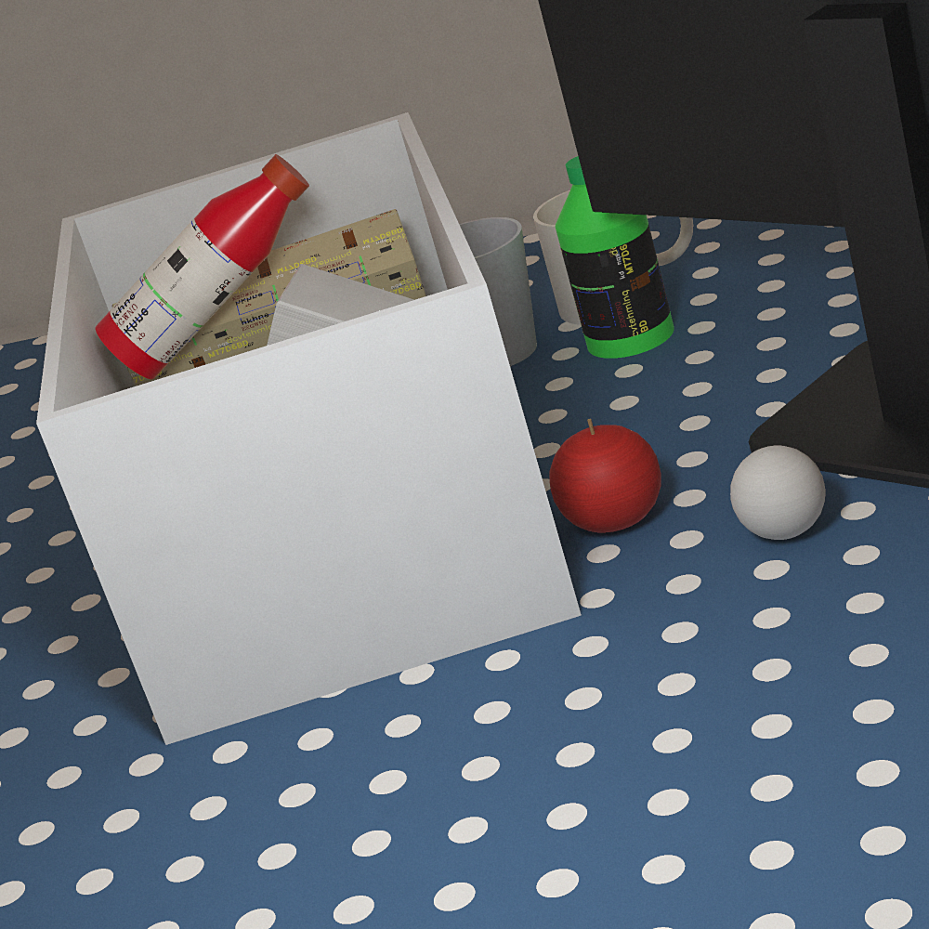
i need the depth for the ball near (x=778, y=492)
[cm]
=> Around 121.7 cm.
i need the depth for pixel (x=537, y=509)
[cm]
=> Around 120.4 cm.
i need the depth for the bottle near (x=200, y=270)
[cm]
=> Around 133.2 cm.
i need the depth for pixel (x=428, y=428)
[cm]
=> Around 117.3 cm.
